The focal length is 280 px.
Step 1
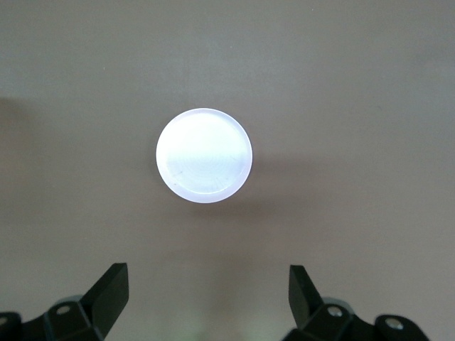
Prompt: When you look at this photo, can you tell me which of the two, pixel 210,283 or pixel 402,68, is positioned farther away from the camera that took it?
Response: Pixel 210,283.

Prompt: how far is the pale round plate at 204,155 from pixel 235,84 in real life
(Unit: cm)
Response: 14.9 cm.

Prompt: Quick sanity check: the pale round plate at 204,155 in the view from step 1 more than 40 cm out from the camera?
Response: Yes.

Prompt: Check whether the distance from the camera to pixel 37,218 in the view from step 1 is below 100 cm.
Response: Yes.

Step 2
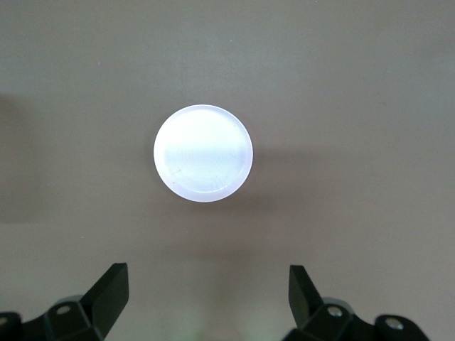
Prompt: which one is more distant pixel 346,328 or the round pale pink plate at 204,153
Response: The round pale pink plate at 204,153.

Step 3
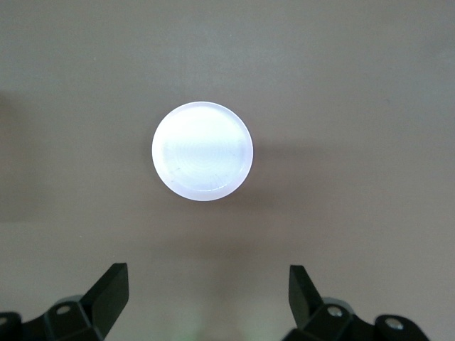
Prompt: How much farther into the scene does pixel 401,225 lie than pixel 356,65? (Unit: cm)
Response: 7.8 cm.

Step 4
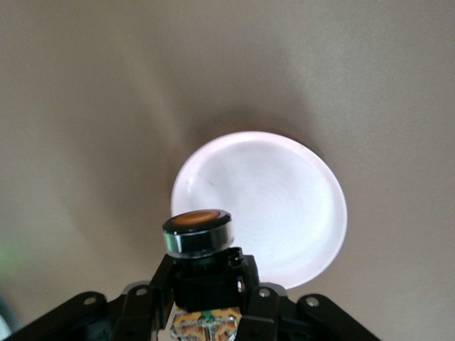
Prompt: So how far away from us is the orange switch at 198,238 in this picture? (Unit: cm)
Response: 12.8 cm.

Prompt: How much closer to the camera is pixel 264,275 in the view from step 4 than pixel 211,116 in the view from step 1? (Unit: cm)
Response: 20.3 cm.

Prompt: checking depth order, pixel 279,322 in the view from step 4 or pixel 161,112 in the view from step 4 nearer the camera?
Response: Pixel 279,322 in the view from step 4.

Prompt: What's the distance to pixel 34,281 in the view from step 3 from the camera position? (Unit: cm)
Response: 58.9 cm.

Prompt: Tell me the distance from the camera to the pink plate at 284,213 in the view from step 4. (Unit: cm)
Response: 29.5 cm.

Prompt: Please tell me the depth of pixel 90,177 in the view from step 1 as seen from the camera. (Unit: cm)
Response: 55.4 cm.

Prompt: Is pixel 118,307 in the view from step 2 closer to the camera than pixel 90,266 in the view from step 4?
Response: Yes.

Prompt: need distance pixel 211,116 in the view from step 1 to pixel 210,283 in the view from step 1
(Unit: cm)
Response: 36.1 cm.

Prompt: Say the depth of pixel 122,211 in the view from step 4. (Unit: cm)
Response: 34.6 cm.

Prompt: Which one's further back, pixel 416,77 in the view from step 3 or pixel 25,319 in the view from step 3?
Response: Pixel 25,319 in the view from step 3.

